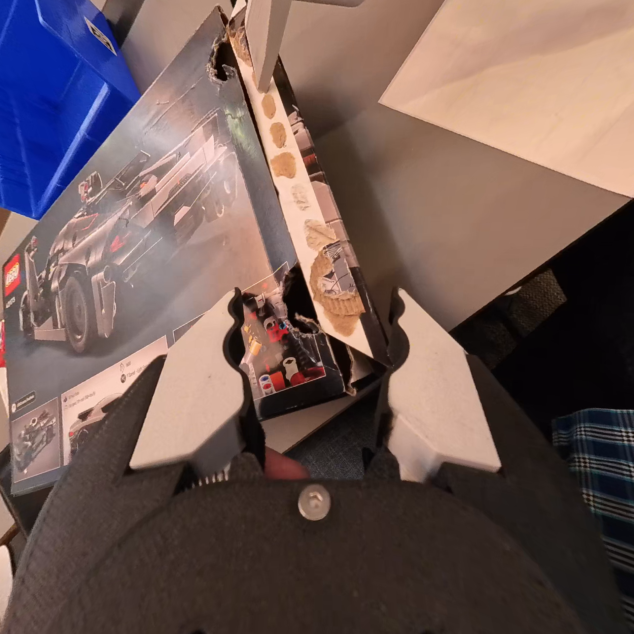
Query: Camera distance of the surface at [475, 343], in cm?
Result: About 72.9 centimetres.
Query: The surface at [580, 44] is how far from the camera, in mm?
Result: 142 millimetres or so.
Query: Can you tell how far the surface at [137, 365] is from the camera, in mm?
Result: Around 192 millimetres.
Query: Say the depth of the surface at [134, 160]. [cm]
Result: Close to 20.9 centimetres.
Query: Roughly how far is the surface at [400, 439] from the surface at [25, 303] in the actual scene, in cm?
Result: I get 40.3 centimetres.
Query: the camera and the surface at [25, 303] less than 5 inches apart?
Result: No.
